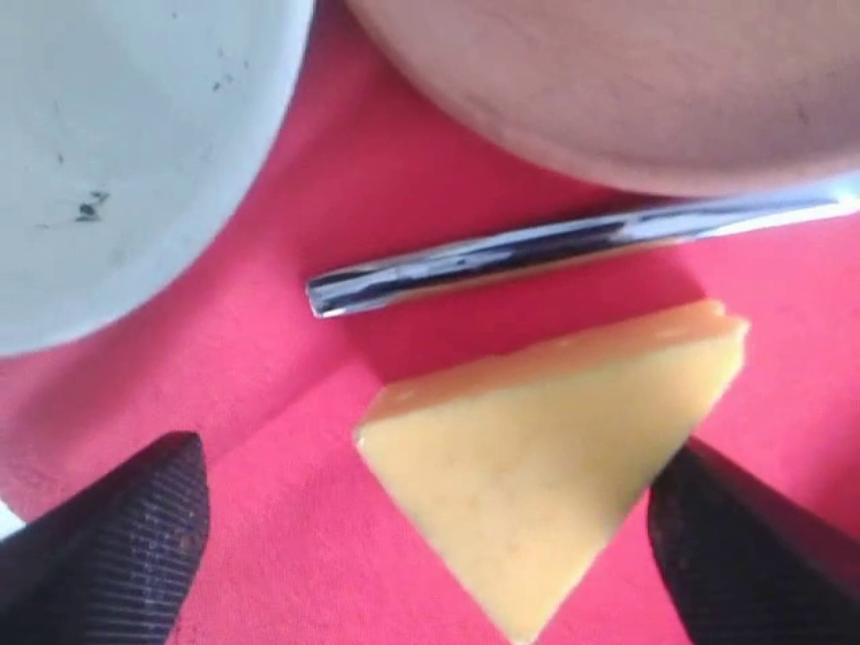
Operator: Is it false that the round brown plate at <679, 97> sits left of the photo's centre?
Robot: yes
Operator: If the picture stays fixed, which way must the frame move to put the round brown plate at <679, 97> in the centre, left or right?
Robot: right
